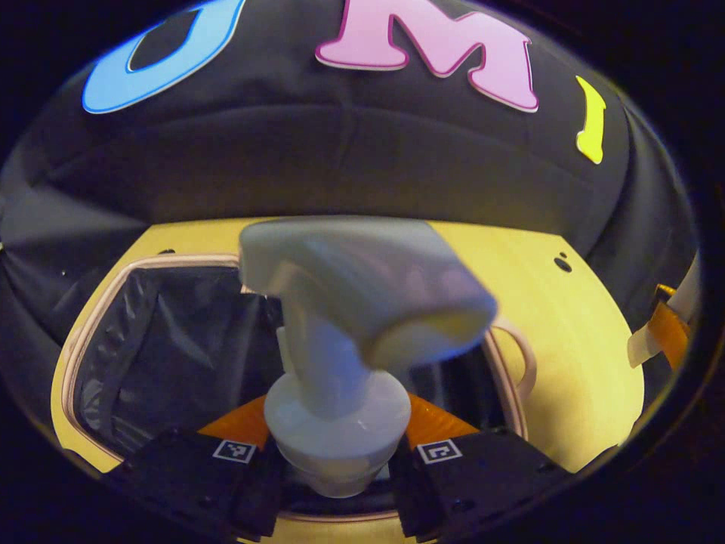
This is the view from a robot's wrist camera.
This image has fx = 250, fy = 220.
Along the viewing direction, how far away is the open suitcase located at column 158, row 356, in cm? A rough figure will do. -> 16 centimetres
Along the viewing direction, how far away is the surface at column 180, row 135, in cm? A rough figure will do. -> 23 centimetres
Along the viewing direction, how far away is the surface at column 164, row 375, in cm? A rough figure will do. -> 15 centimetres
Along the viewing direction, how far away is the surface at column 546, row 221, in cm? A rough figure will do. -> 49 centimetres
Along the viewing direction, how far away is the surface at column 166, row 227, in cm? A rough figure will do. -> 42 centimetres
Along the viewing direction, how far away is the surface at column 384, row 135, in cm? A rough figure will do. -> 31 centimetres
